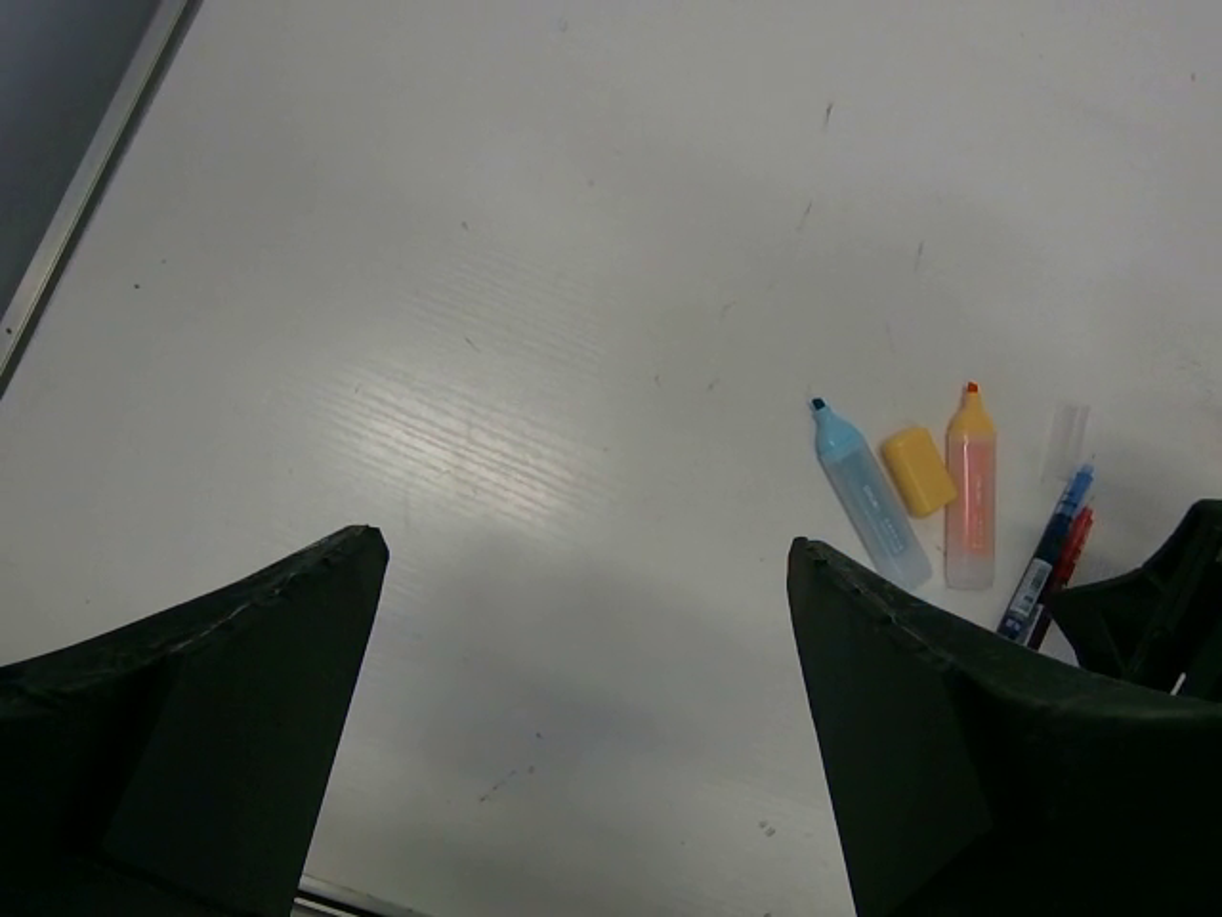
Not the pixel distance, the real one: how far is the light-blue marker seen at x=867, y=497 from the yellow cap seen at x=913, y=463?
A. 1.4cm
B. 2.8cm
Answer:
B
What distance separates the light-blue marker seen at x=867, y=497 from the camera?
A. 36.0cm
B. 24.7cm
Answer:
A
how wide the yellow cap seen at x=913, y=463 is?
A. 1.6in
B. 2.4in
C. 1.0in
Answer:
C
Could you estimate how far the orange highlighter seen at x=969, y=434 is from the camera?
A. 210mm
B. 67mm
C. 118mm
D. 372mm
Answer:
D
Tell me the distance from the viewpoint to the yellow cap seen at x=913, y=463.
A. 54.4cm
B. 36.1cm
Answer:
B
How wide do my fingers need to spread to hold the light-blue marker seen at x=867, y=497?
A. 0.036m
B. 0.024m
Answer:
B
